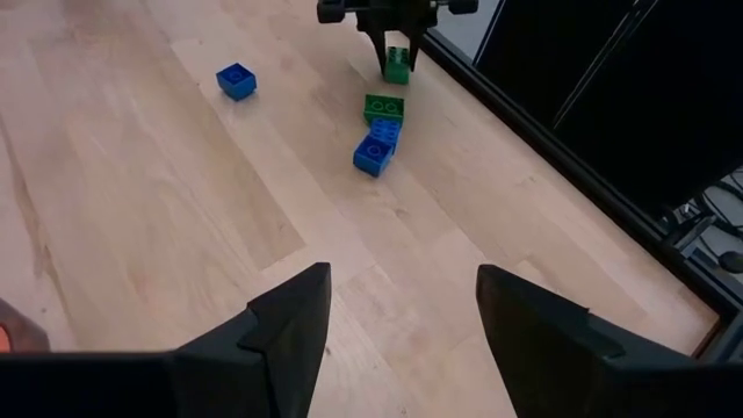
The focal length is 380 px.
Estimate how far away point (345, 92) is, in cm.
47.2
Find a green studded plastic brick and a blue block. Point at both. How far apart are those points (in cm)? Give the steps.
Green studded plastic brick: pixel (383, 106), depth ≈ 44.4 cm
Blue block: pixel (236, 79), depth ≈ 43.0 cm
Difference across the image ≈ 17.2 cm
Depth difference = 44.4 - 43.0 = 1.4 cm
Straight-line distance = √(difference across the image² + depth difference²) = √(17.2² + 1.4²) = 17.3 cm
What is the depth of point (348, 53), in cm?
51.5
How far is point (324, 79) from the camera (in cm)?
48.1
